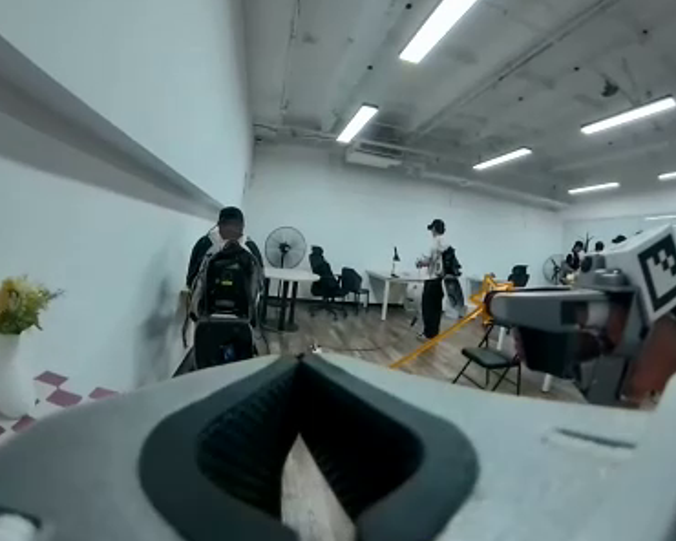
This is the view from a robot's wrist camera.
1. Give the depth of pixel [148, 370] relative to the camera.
~139 cm
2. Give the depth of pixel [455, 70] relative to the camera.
~266 cm
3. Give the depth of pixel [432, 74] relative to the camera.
~277 cm
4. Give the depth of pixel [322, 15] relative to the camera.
~187 cm
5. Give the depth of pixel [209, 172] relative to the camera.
~170 cm
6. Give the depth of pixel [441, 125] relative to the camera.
~411 cm
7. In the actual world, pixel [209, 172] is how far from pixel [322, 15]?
~182 cm
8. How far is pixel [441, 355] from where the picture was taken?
~352 cm
